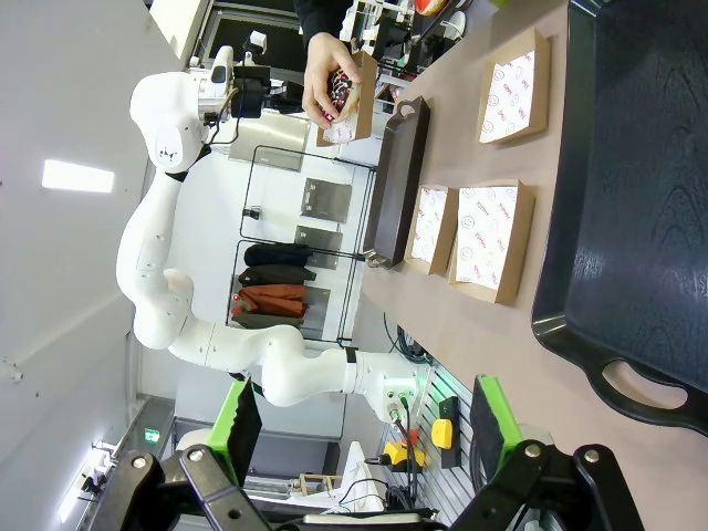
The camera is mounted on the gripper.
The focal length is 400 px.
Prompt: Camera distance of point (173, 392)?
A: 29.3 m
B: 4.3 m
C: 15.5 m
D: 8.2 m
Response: B

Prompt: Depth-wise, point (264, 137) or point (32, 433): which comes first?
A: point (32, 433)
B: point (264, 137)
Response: A

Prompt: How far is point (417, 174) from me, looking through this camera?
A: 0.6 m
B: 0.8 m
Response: B

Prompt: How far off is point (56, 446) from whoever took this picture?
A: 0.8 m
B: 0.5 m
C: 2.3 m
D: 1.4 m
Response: C

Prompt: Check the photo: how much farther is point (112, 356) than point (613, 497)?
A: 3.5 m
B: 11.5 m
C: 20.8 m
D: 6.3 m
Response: A

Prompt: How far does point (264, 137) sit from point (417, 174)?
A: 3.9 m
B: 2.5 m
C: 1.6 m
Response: A

